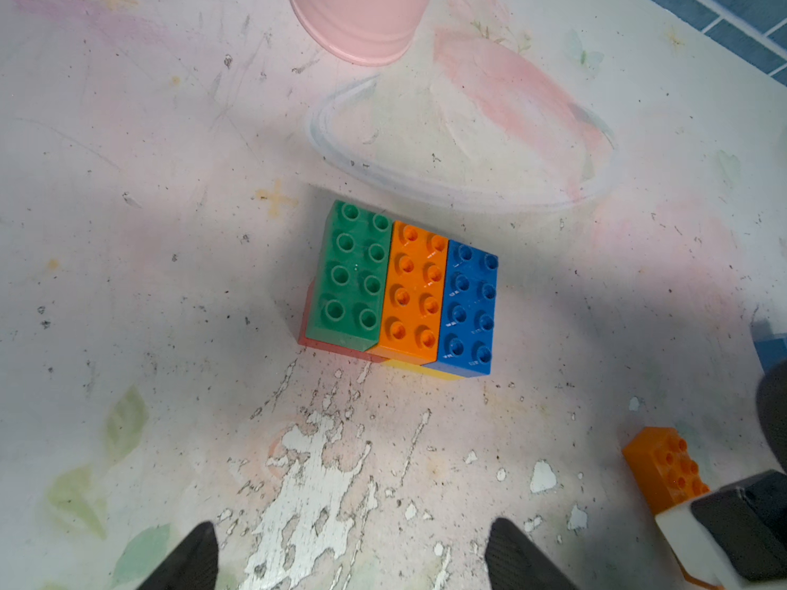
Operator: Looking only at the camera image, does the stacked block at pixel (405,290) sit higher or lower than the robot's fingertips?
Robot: In the camera image, the stacked block at pixel (405,290) appears higher than the robot's fingertips.
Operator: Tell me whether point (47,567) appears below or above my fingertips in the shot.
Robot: Point (47,567) appears below the fingertips in the shot.
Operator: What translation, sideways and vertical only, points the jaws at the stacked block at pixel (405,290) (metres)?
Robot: To line the gripper up with the stacked block at pixel (405,290), it should move 0.026 m to the right and 0.021 m up.
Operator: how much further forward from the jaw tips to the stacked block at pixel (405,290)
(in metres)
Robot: Along where the gripper points, the separation between its tips and the stacked block at pixel (405,290) is 0.102 m.
